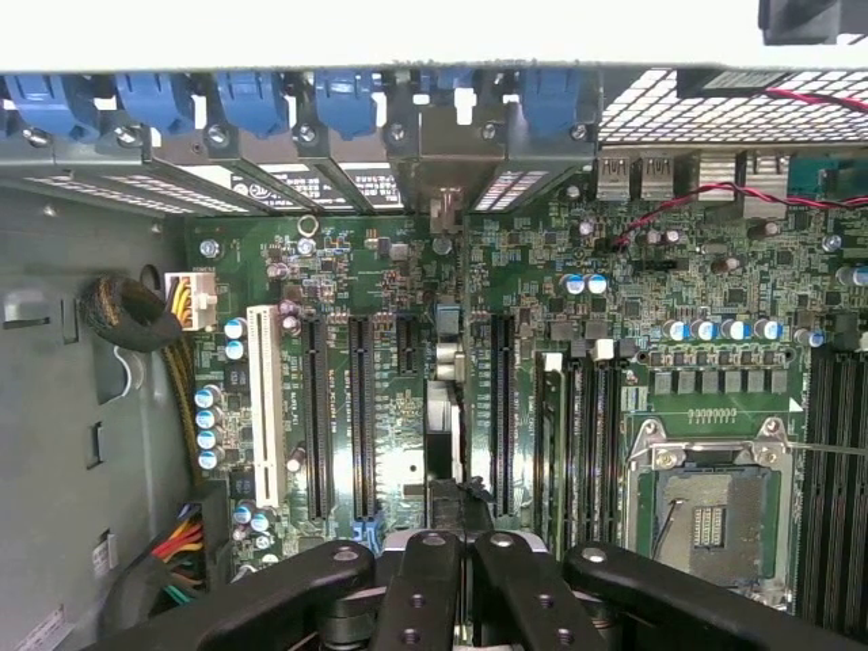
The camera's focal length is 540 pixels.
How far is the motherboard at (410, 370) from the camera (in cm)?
24.0
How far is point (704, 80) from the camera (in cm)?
9.4
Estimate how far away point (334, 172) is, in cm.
14.3
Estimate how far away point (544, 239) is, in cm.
23.0
